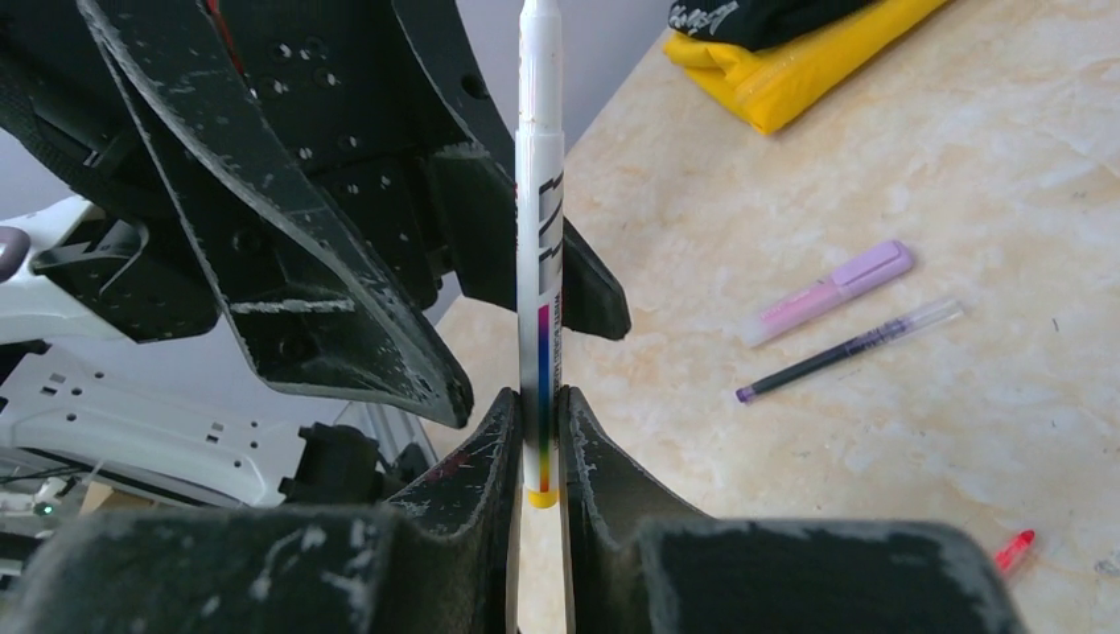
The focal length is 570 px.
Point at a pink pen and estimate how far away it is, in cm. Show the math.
Position in the image: (884, 263)
Endpoints: (745, 332), (908, 250)
Size in pixels = √((908 - 745)² + (332 - 250)²) = 182 px
True size ≈ 11.6 cm
Distance = focal length × true size / size in pixels = 570 × 11.6 / 182 = 36.3 cm
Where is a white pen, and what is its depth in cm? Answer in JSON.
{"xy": [538, 175], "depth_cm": 11.4}
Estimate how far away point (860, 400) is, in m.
0.340
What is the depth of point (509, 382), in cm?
59.3
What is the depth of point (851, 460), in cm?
32.7
